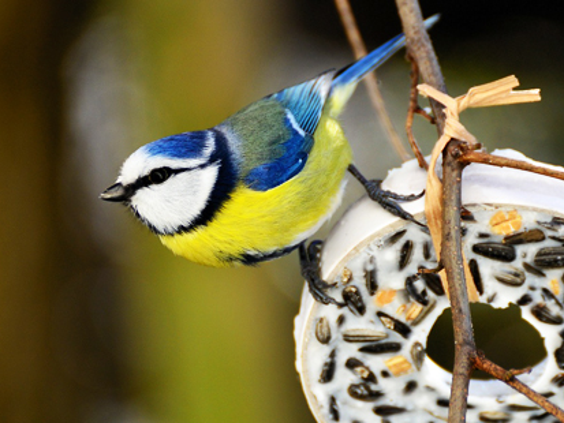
The Euclidean distance from the bird at (256, 175) to the sunflower seed at (557, 257) measures 10 centimeters.
